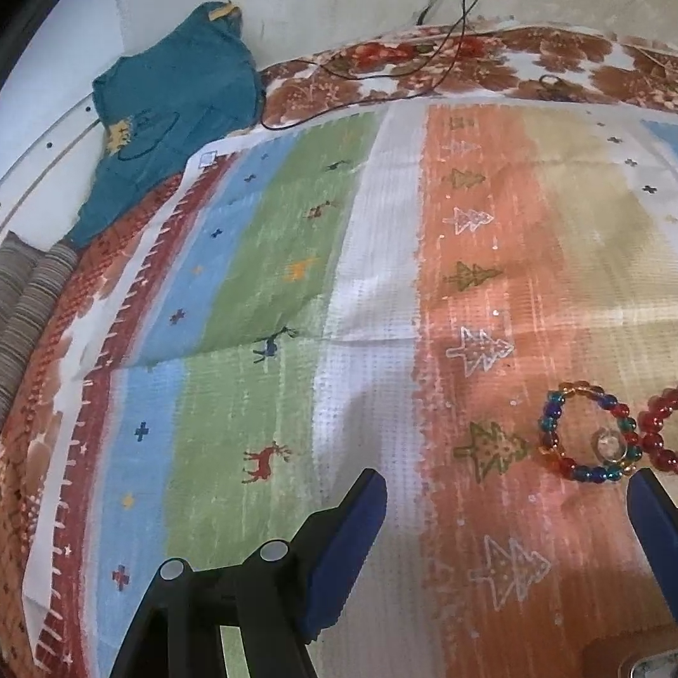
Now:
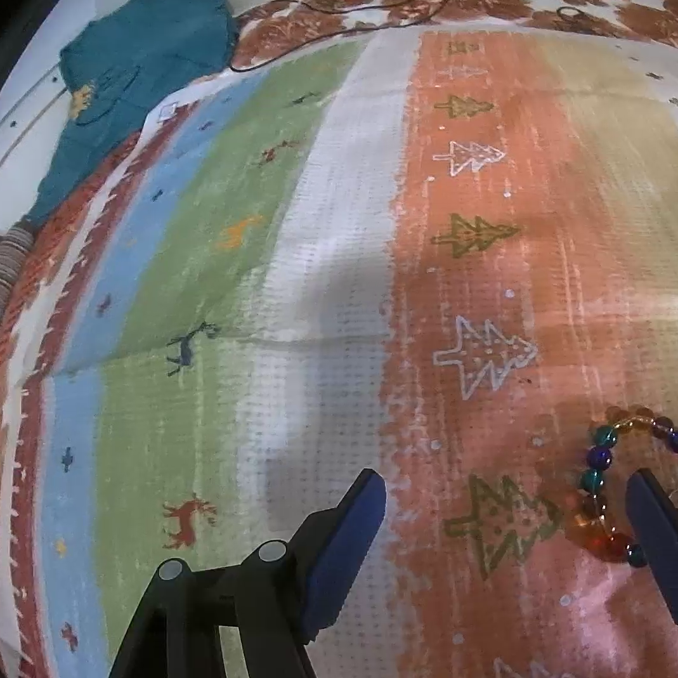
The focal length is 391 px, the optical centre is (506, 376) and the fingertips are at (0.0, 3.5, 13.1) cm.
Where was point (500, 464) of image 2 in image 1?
[489, 415]
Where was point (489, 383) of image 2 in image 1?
[482, 367]
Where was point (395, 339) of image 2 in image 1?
[421, 340]
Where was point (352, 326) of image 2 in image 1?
[393, 332]
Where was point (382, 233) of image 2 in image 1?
[410, 274]
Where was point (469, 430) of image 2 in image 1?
[470, 395]
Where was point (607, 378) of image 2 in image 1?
[559, 364]
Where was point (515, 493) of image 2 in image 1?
[499, 431]
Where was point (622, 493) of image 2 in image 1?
[569, 433]
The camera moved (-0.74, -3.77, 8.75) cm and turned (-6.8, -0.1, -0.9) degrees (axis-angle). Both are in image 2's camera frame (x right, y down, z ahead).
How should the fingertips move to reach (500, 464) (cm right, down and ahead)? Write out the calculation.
Match in image 1: (489, 415)
Lens distortion: small
Without the rotation = (489, 415) rotated by (6.8, 0.1, 0.9) degrees = (490, 368)
Disparity in y = 368 - 464 = -96 px
Pixels from centre = 368 - 376 = -8 px
Depth = (focal length * move down - pixels from centre * move ahead) / disparity = (391 * (-3.77) - (-8) * 8.75) / (-96) = (-1474.07 - (-70)) / (-96) = -1404.07 / (-96) = 14.6 cm
Right of the camera = (x - centre x) * depth / focal length = (500 - 506) * 14.6 / 391 = -0.2 cm
Down from the camera = (y - centre y) * depth / focal length = (464 - 376) * 14.6 / 391 = 3.3 cm
From the fingertips = (right, down, depth) - fingertips = (-0.2, 3.3, 14.6) - (0.0, 3.5, 13.1) = (-0.2, -0.2, 1.5) cm
Between the fingers? no
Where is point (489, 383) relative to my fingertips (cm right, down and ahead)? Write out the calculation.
Match in image 1: (482, 367)
Lens distortion: small
Without the rotation = (482, 367) rotated by (6.8, 0.1, 0.9) degrees = (483, 320)
Disparity in y = 320 - 383 = -63 px
Pixels from centre = 320 - 376 = -56 px
Depth = (focal length * move down - pixels from centre * move ahead) / disparity = (391 * (-3.77) - (-56) * 8.75) / (-63) = (-1474.07 - (-490)) / (-63) = -984.07 / (-63) = 15.6 cm
Right of the camera = (x - centre x) * depth / focal length = (489 - 506) * 15.6 / 391 = -0.7 cm
Down from the camera = (y - centre y) * depth / focal length = (383 - 376) * 15.6 / 391 = 0.3 cm
From the fingertips = (right, down, depth) - fingertips = (-0.7, 0.3, 15.6) - (0.0, 3.5, 13.1) = (-0.7, -3.2, 2.5) cm
Between the fingers? no
